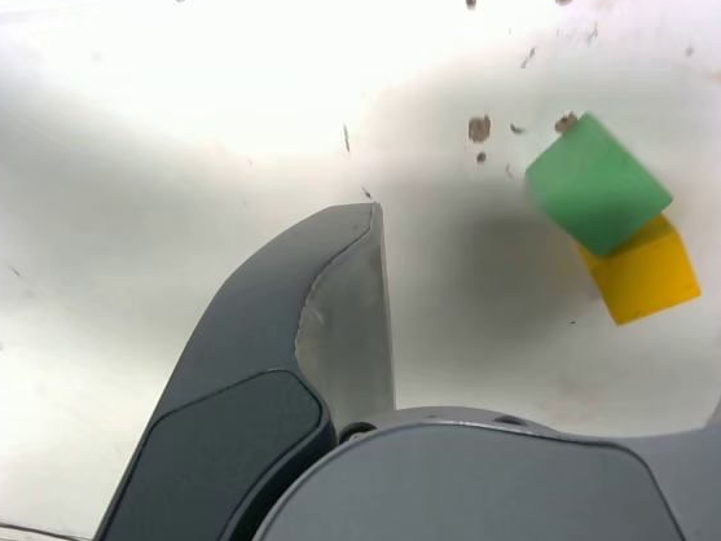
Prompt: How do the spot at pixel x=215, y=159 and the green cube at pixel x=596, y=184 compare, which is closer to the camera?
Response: The green cube at pixel x=596, y=184

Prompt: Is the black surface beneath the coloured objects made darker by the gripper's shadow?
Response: The surface beneath the coloured objects is not black but whitish.

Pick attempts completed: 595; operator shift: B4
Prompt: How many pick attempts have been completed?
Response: 595 pick attempts

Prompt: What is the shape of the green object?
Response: The green object is shaped like a cube.

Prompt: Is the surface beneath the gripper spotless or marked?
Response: The surface is marked with several dark spots and scuffs.

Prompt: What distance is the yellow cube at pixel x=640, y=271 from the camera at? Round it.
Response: ~0.24 metres

